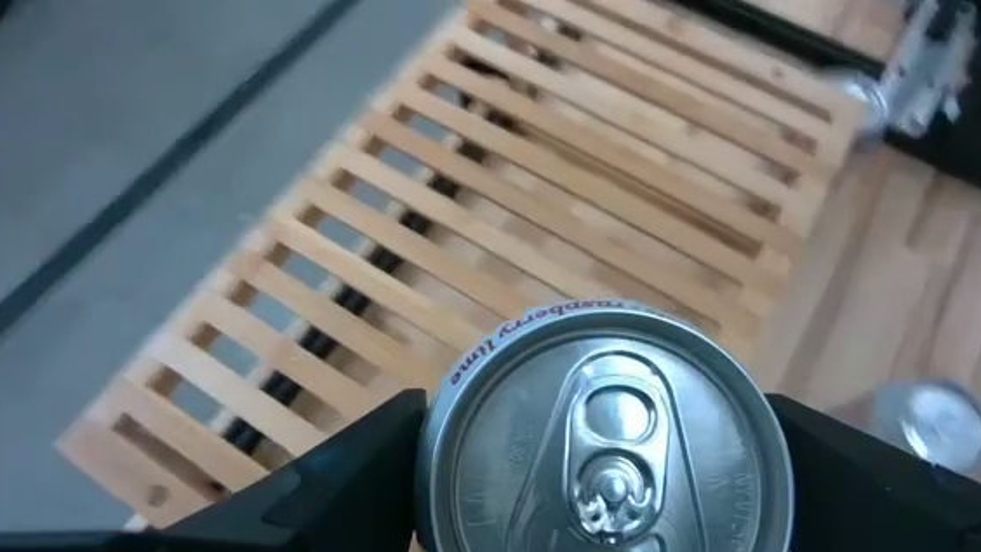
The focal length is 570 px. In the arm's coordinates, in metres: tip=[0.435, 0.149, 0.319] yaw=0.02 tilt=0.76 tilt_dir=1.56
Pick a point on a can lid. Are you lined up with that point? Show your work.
Can lid: at (604, 467)
Spot straight below the gripper: (594, 417)
Gap right in the picture ≈ -0.001 m
Gap up in the picture ≈ -0.013 m
Picture right, in the arm's axes = (cos(yaw), sin(yaw)) = (cos(0.02), sin(0.02)) = (1.000, 0.020)
Picture up, in the arm's axes = (-sin(yaw), cos(yaw)) = (-0.020, 1.000)
Move = gap right · picture right + gap up · picture up = -0.001 · (1.000, 0.020) + (-0.013) · (-0.020, 1.000) = (-0.001, -0.013) m
Target = tip + move = (0.435, 0.149) + (-0.001, -0.013) = (0.434, 0.136) m
Length of the move = √((-0.001)² + (-0.013)²) = 0.013 m
Lined up (within 0.02 m)? 0.013 < 0.02, so yes
